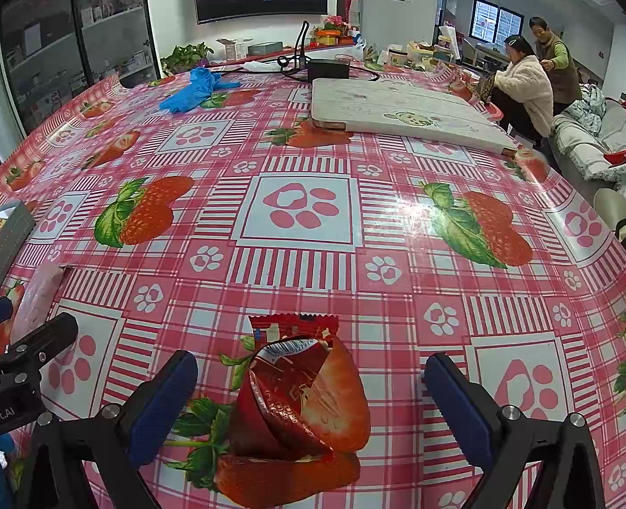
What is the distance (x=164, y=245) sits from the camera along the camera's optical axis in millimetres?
150

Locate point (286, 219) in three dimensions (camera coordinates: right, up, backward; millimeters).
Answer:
(-16, 21, -162)

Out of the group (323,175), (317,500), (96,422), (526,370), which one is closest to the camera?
(96,422)

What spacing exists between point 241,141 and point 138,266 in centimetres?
14.9

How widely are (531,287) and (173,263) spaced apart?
218 mm

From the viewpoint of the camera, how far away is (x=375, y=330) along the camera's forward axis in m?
0.119

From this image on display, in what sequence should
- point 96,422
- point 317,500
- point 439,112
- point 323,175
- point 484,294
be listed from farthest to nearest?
1. point 439,112
2. point 323,175
3. point 484,294
4. point 317,500
5. point 96,422

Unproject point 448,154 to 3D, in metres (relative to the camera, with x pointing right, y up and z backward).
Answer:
(0.129, 0.098, -0.228)

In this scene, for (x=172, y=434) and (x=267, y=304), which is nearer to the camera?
(x=172, y=434)

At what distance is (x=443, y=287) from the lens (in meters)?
0.133

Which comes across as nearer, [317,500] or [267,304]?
[317,500]

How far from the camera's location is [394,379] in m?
0.104

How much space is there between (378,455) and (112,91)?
0.803 meters

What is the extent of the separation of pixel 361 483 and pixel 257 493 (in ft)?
0.133

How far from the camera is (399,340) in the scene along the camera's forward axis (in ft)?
0.378

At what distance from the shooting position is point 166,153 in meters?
0.229

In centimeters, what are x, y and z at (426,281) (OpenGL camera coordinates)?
(6.0, -1.4, -13.5)

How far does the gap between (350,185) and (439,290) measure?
0.309ft

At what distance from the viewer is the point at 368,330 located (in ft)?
0.389

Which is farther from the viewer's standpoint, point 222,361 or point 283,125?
point 283,125

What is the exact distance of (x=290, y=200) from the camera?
17.3 centimetres

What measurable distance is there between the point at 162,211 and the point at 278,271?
10.2 centimetres

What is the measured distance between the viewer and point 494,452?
0.047 meters
